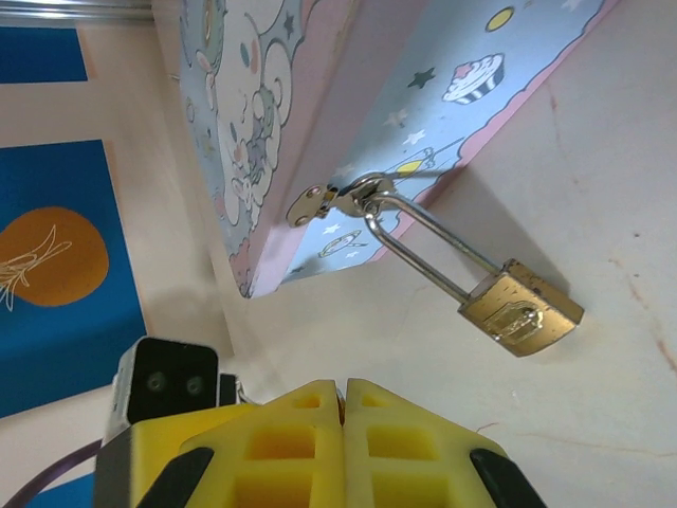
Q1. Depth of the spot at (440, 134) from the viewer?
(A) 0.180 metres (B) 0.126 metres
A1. (B) 0.126 metres

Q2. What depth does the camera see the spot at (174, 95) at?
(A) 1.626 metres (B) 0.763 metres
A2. (B) 0.763 metres

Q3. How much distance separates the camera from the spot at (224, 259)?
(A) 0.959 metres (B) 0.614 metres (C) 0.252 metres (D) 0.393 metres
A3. (B) 0.614 metres

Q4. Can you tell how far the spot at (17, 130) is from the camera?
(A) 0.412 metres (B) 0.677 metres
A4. (B) 0.677 metres

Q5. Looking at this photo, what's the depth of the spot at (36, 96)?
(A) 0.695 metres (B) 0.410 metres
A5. (A) 0.695 metres

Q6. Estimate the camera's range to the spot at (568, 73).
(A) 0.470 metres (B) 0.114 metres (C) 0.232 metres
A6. (B) 0.114 metres

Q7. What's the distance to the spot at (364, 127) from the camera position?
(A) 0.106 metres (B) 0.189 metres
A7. (A) 0.106 metres

